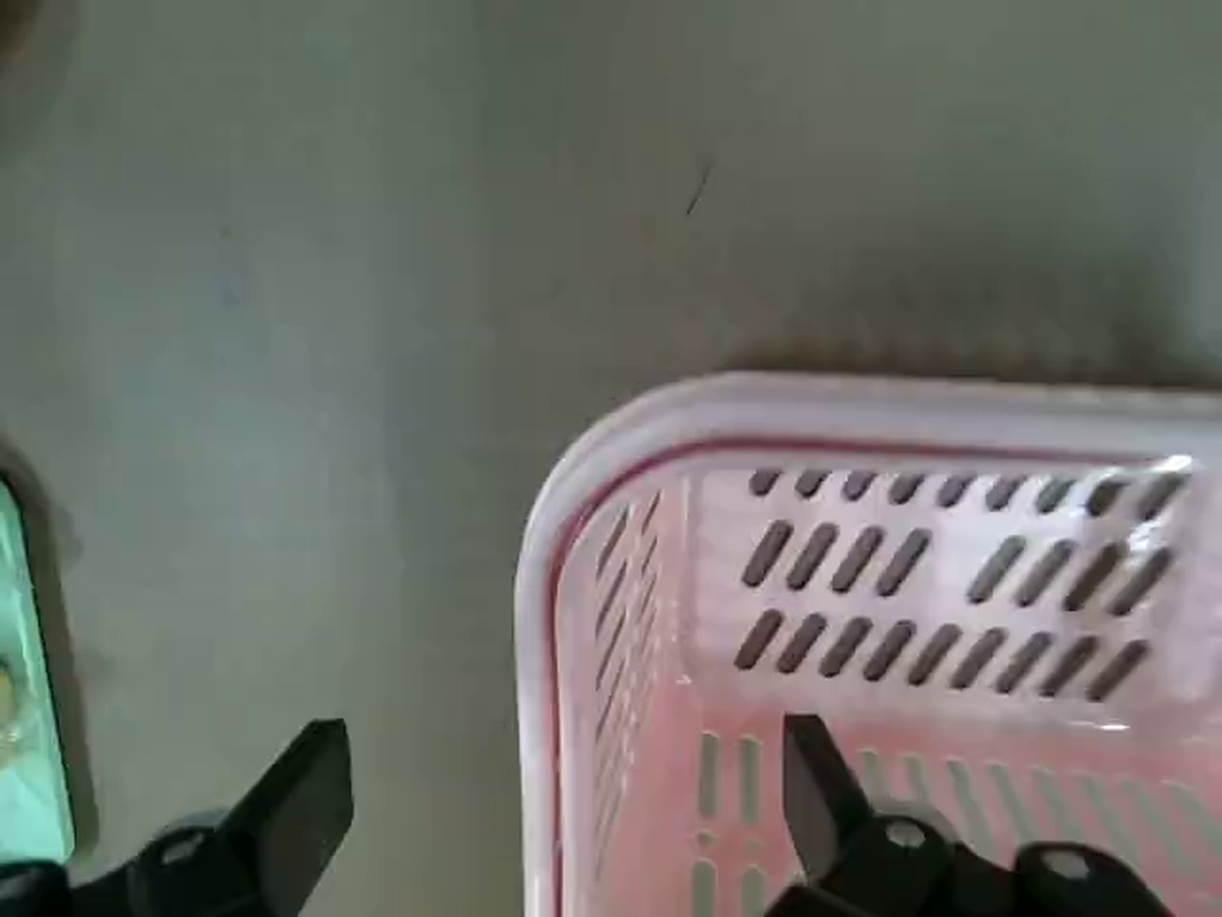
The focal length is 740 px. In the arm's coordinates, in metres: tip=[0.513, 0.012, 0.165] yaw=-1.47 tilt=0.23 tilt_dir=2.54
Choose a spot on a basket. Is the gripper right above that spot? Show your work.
Basket: pixel (961, 572)
Going straight down, the gripper lands at: (585, 681)
Offset right in the image ≈ 0.125 m
Offset up in the image ≈ -0.032 m, after correcting for the viewing angle (in raw pixels, the point is above the landing spot)
Image right, in the arm's axes = (cos(yaw), sin(yaw)) = (cos(-1.47), sin(-1.47)) = (0.101, -0.995)
Image up, in the arm's axes = (-sin(yaw), cos(yaw)) = (0.995, 0.101)
Move = offset right * image right + offset up * image up = 0.125 * (0.101, -0.995) + (-0.032) * (0.995, 0.101) = (-0.019, -0.128) m
New position = tip + move = (0.513, 0.012) + (-0.019, -0.128) = (0.494, -0.116) m
Length of the move = sqrt((-0.019)^2 + (-0.128)^2) = 0.129 m
Lined up (within 0.02 m)? 0.129 >= 0.02, so no
